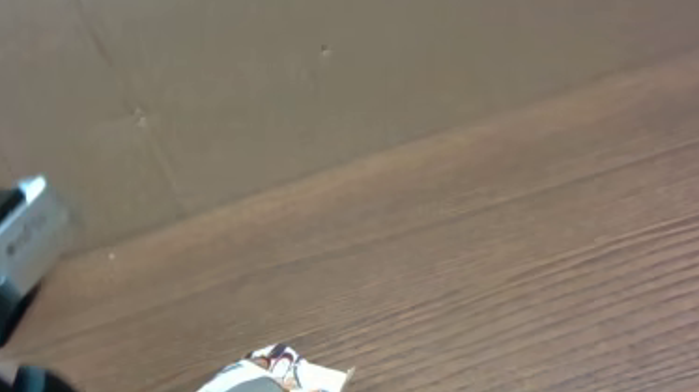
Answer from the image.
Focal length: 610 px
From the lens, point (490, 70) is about 599 mm away.
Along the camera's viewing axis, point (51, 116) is 579 mm out.
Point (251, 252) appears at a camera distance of 520 mm.
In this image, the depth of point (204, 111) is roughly 591 mm.
